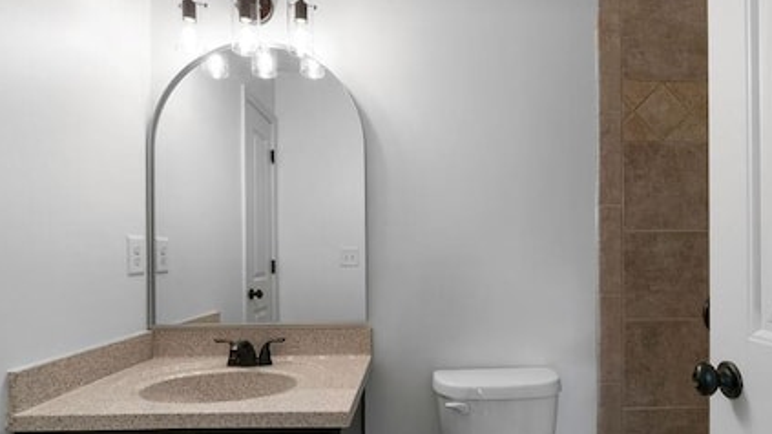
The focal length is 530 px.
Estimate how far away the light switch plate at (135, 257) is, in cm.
171.0
